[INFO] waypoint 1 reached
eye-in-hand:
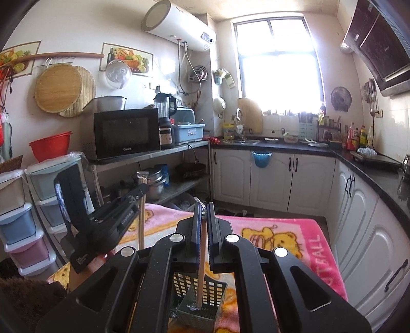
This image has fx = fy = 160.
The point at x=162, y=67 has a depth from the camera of 1.40 m.
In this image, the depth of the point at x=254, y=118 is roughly 1.82 m.
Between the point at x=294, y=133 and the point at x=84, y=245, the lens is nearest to the point at x=84, y=245.
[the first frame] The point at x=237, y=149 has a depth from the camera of 1.49 m.
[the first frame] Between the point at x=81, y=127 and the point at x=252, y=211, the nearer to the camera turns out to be the point at x=81, y=127.
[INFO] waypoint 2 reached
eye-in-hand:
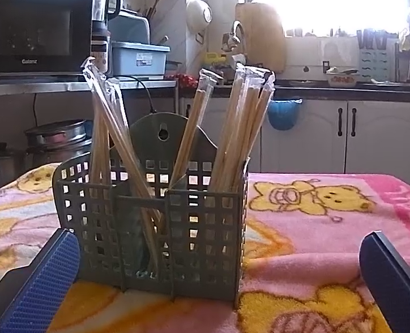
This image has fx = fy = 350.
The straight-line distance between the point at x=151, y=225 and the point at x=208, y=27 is 2.12 m.
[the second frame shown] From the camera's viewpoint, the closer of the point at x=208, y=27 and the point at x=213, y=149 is the point at x=213, y=149.
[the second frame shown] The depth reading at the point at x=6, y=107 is 1.22 m.
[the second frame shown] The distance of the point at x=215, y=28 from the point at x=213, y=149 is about 2.03 m.
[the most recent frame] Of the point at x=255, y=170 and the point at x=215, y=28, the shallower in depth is the point at x=255, y=170.
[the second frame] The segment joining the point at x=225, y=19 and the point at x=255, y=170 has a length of 1.09 m.
